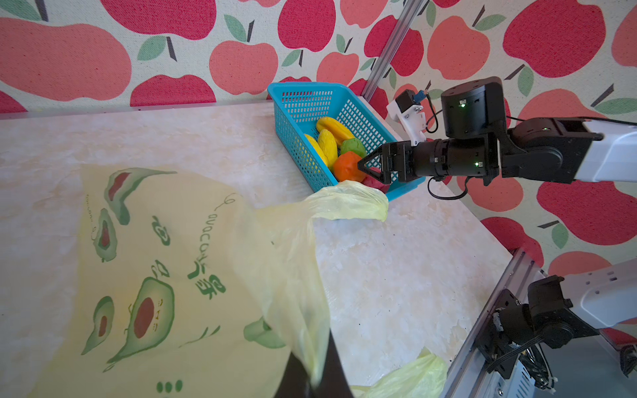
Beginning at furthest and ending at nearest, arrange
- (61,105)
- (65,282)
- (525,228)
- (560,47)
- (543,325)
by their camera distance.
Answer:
(525,228)
(560,47)
(61,105)
(543,325)
(65,282)

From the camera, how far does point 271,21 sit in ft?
1.758

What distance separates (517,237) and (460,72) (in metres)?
0.497

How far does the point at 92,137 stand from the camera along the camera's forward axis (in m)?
0.398

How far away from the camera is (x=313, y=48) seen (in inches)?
25.79

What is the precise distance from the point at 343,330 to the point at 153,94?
599 mm

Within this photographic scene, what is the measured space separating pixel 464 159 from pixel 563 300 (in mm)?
293

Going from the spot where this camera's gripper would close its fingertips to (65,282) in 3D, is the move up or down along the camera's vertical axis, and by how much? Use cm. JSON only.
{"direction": "down", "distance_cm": 5.1}

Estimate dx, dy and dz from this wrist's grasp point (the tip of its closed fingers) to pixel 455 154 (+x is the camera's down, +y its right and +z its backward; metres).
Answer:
(-0.103, 0.196, -0.214)

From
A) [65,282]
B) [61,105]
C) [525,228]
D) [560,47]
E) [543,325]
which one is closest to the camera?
[65,282]

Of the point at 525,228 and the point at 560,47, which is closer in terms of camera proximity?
the point at 560,47

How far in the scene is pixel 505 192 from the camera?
0.661 m

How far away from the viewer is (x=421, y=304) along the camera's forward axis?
1.436 feet

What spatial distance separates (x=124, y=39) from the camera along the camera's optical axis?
1.347 ft

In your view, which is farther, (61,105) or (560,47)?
(560,47)

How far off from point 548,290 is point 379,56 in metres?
0.798

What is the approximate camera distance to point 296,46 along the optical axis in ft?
2.033

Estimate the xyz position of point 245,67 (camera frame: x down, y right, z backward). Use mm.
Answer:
(-310, -179, -579)

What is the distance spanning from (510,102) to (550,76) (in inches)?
3.32

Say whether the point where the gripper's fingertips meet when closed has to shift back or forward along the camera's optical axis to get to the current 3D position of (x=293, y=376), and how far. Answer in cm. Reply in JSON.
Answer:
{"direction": "back", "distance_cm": 3.3}

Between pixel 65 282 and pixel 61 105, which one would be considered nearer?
pixel 65 282

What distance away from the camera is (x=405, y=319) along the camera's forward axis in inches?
16.04

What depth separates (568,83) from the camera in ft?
1.689

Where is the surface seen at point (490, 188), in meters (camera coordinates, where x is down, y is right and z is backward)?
(-0.018, 0.543, -0.688)

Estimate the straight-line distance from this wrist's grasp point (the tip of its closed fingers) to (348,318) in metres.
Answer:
0.318

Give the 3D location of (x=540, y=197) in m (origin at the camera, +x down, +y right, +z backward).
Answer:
(0.005, 0.613, -0.602)

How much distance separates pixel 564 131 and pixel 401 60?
671 mm
